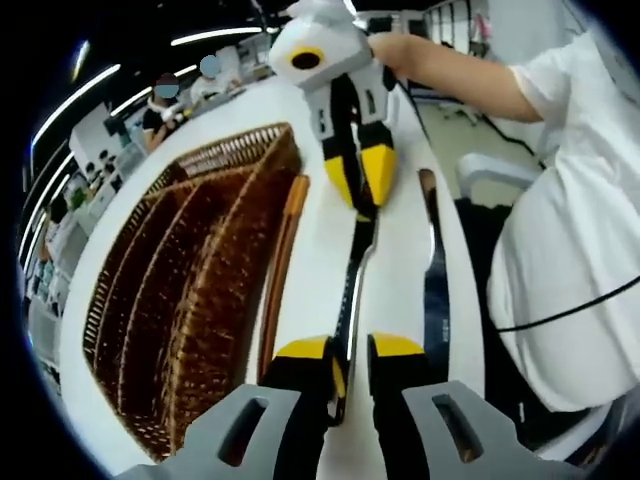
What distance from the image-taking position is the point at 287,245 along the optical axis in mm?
169

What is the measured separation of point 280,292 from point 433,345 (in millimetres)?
111

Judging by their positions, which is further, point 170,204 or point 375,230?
point 170,204

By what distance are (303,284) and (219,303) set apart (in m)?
0.06

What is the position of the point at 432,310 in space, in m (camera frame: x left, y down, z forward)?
(-0.061, 0.042, 0.125)

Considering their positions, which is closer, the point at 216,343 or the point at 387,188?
the point at 216,343

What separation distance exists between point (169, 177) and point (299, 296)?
330mm

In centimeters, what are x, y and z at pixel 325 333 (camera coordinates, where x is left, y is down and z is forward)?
(0.9, 5.6, 12.8)

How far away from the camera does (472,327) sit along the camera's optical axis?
0.11 meters

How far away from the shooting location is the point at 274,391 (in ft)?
0.19

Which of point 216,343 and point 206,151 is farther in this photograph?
point 206,151

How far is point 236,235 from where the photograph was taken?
135 millimetres

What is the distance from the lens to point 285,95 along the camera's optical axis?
0.53 m

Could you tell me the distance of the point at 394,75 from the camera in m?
0.13

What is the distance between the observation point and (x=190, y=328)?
0.289 feet

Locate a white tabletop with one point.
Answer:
(400, 290)

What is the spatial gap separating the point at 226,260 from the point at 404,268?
0.12m

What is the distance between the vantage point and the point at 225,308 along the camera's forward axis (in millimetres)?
120
